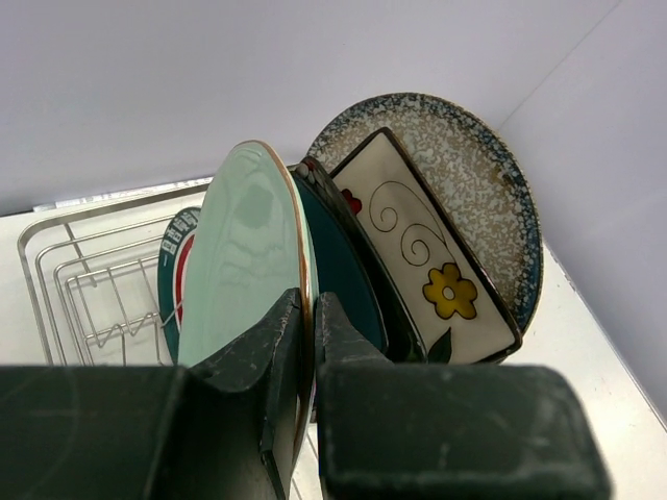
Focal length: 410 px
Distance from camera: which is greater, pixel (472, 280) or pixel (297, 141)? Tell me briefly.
Pixel (297, 141) is further away.
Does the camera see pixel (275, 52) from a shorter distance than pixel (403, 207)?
no
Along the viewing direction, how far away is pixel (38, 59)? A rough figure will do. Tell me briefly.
12 inches.
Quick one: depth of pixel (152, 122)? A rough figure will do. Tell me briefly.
Approximately 16 inches.
